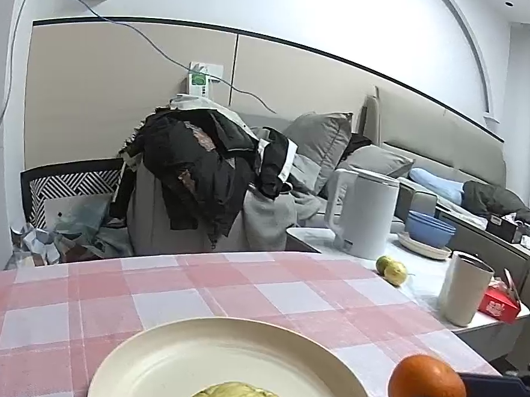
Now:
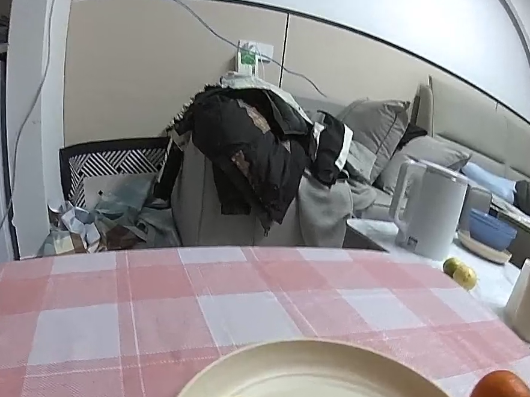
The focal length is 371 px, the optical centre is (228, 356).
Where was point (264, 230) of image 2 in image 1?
[212, 243]
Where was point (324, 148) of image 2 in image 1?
[268, 162]
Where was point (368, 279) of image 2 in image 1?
[285, 275]
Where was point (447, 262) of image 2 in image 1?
[380, 261]
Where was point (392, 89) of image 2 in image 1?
[339, 102]
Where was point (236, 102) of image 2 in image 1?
[183, 123]
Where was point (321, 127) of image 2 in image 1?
[266, 143]
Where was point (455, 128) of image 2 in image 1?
[402, 135]
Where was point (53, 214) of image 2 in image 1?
[15, 236]
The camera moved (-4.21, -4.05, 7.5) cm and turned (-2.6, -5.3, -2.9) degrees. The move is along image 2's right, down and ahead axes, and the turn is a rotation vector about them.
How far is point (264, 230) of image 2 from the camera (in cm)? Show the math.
Same point in image 1: (212, 243)
Lens distortion: too large to triangulate
Depth ≈ 121.4 cm
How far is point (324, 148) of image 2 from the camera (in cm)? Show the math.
Same point in image 1: (268, 162)
Lens distortion: too large to triangulate
Depth ≈ 122.7 cm
